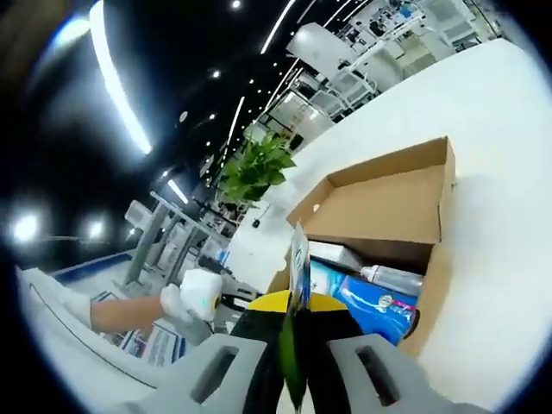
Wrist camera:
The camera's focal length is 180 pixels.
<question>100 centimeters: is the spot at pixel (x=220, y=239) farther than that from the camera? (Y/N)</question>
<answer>Y</answer>
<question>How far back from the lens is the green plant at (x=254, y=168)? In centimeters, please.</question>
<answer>71.6 centimeters</answer>
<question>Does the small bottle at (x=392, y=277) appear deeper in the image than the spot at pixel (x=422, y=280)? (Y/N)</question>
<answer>Y</answer>
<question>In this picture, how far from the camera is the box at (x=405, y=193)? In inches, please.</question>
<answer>8.5 inches</answer>
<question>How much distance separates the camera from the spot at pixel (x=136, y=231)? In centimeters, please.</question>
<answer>197.7 centimeters</answer>
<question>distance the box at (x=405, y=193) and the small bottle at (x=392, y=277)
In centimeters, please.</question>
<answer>11.6 centimeters</answer>
